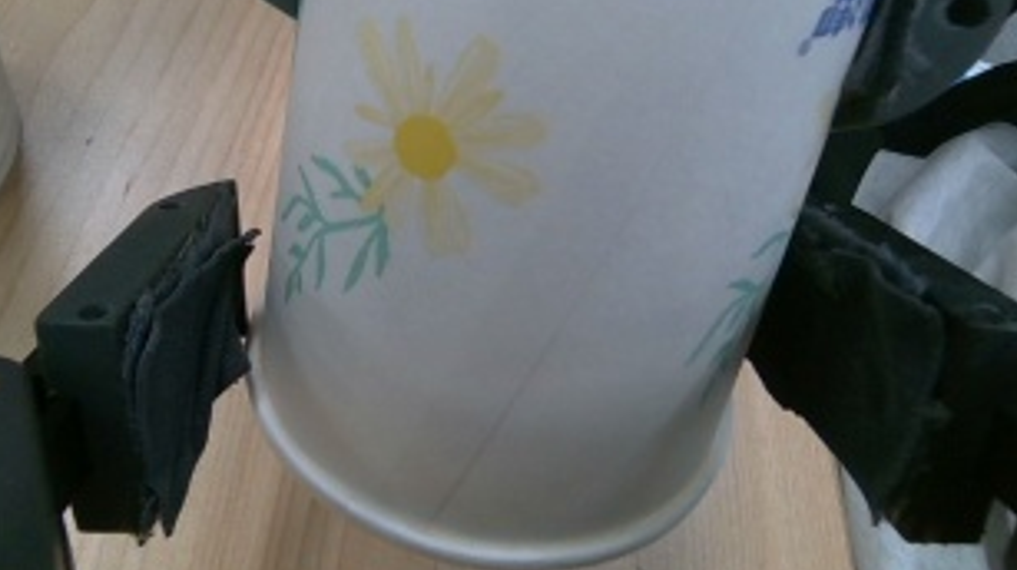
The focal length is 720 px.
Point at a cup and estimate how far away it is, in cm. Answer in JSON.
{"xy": [584, 11], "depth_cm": 5.5}
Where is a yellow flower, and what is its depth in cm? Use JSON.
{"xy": [448, 127], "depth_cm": 5.8}
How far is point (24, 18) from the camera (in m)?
0.20
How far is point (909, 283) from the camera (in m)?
0.07
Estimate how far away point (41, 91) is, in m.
0.20
